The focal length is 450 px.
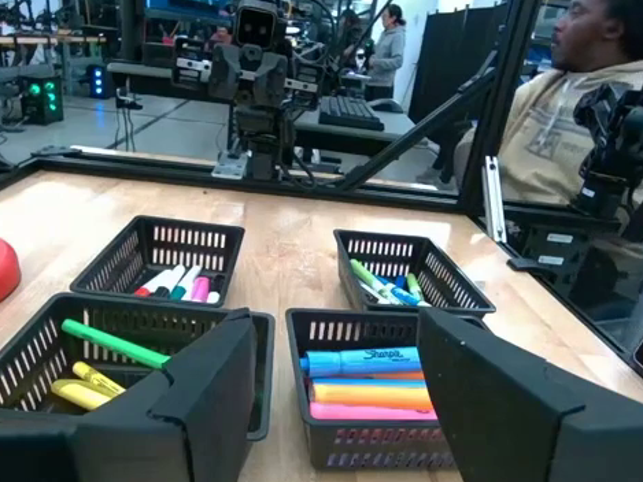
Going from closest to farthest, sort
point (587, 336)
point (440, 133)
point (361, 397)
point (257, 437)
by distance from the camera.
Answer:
point (257, 437) → point (361, 397) → point (587, 336) → point (440, 133)

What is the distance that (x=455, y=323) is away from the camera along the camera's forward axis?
0.094m

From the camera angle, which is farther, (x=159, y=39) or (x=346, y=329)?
(x=159, y=39)

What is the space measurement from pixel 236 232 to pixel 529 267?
38.1cm

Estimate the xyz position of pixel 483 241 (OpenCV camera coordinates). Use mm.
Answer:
(234, 1, 663)

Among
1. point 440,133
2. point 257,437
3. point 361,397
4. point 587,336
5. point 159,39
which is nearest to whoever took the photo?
point 257,437

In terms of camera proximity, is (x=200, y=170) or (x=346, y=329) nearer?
(x=346, y=329)

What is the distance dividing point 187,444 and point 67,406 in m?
0.270

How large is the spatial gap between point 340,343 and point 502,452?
269 millimetres

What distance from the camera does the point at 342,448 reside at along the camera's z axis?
25.5cm

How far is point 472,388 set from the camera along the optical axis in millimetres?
81

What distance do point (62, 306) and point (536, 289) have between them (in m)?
0.497

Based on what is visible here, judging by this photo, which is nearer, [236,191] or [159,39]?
[236,191]

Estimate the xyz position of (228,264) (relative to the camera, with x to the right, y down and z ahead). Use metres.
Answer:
(-0.085, 0.022, 0.399)

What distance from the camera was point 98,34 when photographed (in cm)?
367.1

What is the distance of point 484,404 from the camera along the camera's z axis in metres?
0.077

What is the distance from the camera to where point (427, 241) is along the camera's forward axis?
0.497 m

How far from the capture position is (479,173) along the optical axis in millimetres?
733

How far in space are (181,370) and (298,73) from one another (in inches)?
20.97

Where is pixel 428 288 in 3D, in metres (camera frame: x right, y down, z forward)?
(0.111, 0.049, 0.472)

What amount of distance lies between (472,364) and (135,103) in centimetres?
119.8

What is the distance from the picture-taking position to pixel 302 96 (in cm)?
56.3

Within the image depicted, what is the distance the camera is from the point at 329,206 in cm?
71.1
